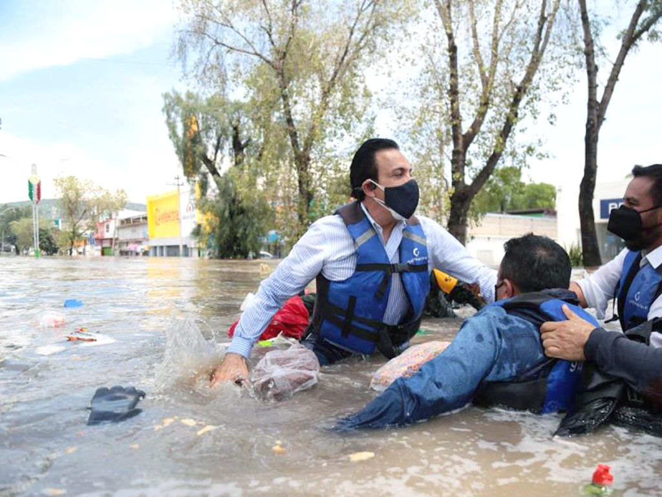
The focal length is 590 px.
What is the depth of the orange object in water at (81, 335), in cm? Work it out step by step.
Edges: (66, 336), (97, 338)
Actual size ~ 24.0 cm
Size in the image = sqrt((97 - 66)**2 + (338 - 336)**2) = 31 px
Depth = focal length * actual size / size in the image = 590 * 24.0 / 31 = 456.8 cm
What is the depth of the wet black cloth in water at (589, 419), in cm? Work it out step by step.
Edges: (553, 434), (616, 403)
Actual size ~ 28.2 cm
Size in the image = sqrt((616 - 553)**2 + (434 - 403)**2) = 70 px
Depth = focal length * actual size / size in the image = 590 * 28.2 / 70 = 237.7 cm
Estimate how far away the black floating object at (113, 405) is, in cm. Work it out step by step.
Edges: (90, 403), (145, 397)
Actual size ~ 24.1 cm
Size in the image = sqrt((145 - 90)**2 + (403 - 397)**2) = 55 px
Depth = focal length * actual size / size in the image = 590 * 24.1 / 55 = 258.5 cm
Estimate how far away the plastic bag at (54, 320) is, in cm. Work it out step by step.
Edges: (40, 319), (66, 319)
Actual size ~ 23.2 cm
Size in the image = 66 - 40 = 26 px
Depth = focal length * actual size / size in the image = 590 * 23.2 / 26 = 526.5 cm
